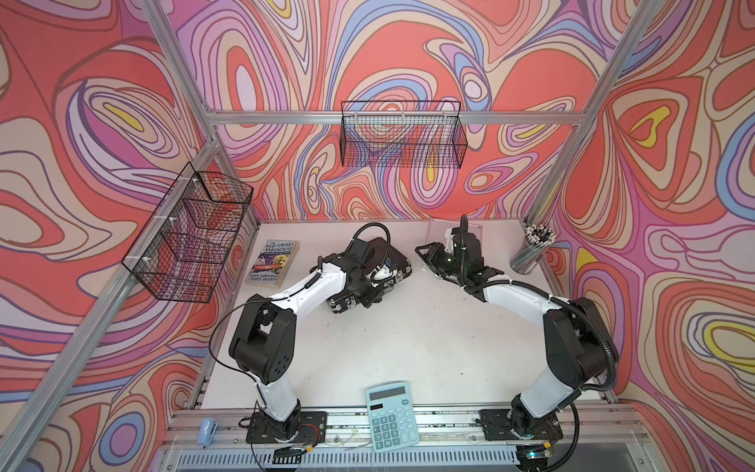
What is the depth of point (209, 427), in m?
0.719
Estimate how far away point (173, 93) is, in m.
0.784
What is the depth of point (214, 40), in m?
0.761
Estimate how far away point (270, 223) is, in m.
1.240
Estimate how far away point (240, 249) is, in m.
1.162
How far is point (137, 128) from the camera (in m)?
0.667
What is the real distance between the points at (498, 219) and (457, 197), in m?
0.227
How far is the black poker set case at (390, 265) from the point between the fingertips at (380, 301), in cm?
14.4
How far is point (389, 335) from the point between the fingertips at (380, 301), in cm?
11.9
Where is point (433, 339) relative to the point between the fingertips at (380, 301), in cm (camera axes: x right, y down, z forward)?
16.8, 12.3, 1.6
